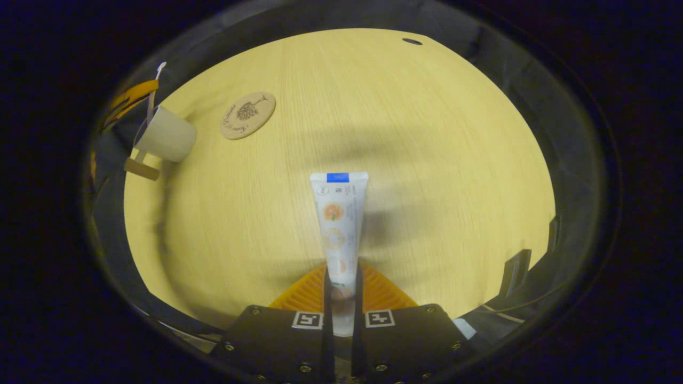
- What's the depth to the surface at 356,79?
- approximately 7.3 in
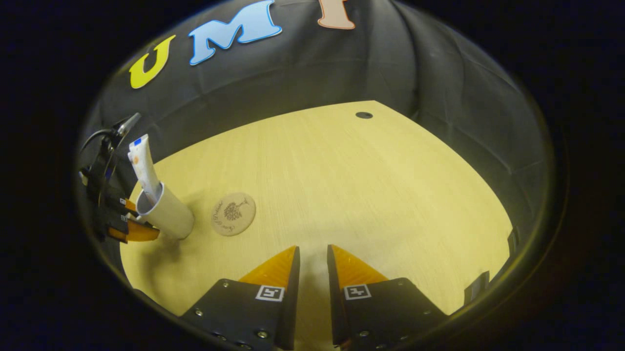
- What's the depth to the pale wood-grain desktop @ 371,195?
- approximately 9.6 in
